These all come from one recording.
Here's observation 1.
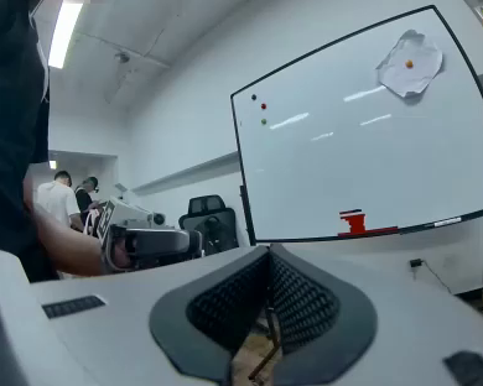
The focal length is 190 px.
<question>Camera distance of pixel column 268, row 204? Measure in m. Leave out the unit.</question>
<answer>1.001</answer>
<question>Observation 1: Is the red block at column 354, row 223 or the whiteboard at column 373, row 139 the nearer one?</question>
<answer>whiteboard</answer>
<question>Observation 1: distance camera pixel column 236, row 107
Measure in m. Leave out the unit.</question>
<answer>1.074</answer>
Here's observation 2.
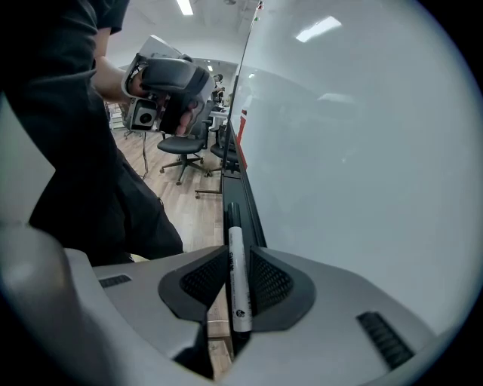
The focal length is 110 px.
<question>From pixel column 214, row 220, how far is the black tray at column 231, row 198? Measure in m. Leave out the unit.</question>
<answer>0.939</answer>
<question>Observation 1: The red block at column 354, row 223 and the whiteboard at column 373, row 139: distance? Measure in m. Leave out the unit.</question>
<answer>0.368</answer>
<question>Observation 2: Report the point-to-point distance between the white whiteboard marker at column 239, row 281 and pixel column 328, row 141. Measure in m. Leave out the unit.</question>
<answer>0.146</answer>
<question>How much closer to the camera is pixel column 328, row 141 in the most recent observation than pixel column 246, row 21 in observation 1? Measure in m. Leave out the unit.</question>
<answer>1.360</answer>
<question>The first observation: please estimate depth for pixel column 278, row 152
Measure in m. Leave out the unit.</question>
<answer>0.918</answer>
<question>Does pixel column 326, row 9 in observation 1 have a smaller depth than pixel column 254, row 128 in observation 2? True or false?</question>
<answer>False</answer>
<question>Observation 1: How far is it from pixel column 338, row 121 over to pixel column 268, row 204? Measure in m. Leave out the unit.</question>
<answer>0.550</answer>
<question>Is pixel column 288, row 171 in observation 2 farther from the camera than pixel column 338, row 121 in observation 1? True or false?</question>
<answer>False</answer>
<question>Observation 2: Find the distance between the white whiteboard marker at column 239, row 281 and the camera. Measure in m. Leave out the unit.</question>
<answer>0.100</answer>
